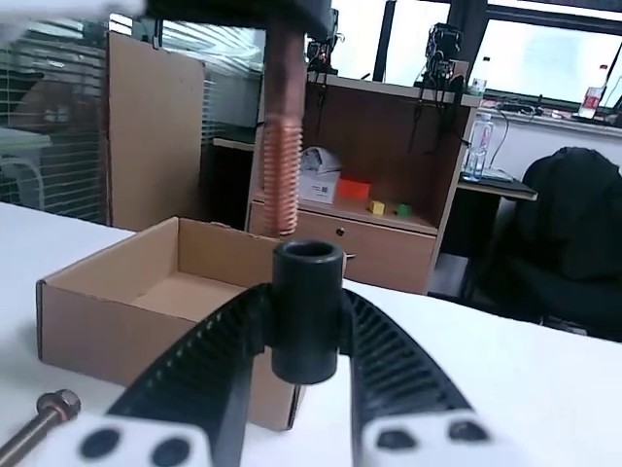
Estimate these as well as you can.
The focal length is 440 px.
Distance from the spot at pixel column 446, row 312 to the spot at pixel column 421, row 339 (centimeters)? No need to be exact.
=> 7 cm
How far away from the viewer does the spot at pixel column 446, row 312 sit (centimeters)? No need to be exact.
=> 42 cm
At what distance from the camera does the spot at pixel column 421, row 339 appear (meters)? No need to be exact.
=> 0.36 m
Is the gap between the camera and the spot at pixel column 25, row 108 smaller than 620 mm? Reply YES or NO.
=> NO
